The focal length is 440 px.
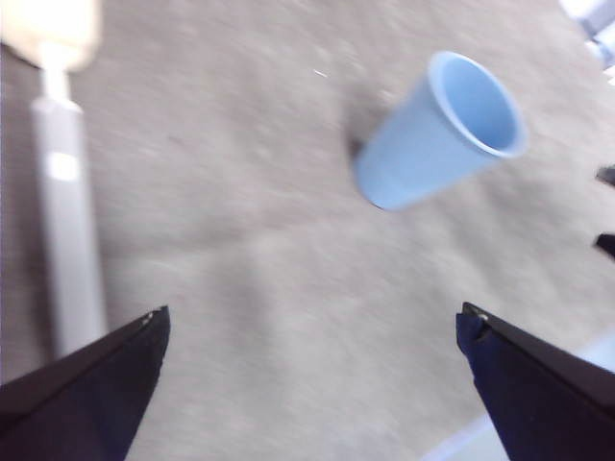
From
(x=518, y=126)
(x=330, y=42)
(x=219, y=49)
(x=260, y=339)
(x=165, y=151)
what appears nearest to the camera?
(x=260, y=339)

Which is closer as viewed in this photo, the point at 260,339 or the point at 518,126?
the point at 260,339

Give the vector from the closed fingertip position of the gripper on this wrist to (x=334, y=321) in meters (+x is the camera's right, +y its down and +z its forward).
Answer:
(0.013, 0.033, 0.156)

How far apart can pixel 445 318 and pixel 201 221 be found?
20.0cm

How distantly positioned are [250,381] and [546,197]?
0.409 meters

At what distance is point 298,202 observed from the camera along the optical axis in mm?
316

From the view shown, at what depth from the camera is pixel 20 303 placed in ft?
0.673

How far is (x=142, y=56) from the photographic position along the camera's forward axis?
30.1cm

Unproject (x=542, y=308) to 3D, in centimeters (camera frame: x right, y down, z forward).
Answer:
(21.1, 7.2, 40.7)

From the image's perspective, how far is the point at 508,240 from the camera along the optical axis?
0.426 m

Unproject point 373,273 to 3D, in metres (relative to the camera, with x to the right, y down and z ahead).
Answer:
(0.043, 0.031, 0.323)

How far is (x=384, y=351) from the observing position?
0.298 metres

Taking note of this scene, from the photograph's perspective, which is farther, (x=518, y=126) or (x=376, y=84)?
(x=376, y=84)

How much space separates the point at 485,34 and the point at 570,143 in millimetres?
187

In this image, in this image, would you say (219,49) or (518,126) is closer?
(518,126)

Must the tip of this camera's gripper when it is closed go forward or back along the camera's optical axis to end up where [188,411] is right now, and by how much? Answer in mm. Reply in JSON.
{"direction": "forward", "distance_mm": 90}

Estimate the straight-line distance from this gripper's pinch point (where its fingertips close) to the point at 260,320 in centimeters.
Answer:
13.6

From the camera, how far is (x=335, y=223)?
325 mm

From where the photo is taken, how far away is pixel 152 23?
1.040 ft

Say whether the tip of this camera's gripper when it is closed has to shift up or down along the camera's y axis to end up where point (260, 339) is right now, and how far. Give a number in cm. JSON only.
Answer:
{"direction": "down", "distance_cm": 3.7}

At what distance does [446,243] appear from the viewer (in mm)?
379

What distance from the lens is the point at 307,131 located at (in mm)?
351

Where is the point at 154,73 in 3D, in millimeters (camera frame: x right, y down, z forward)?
(-110, -108, 300)

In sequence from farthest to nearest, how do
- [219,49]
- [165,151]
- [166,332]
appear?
1. [219,49]
2. [165,151]
3. [166,332]

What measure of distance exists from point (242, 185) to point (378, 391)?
163 mm

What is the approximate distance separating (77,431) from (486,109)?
31.8cm

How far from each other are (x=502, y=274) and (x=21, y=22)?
15.68 inches
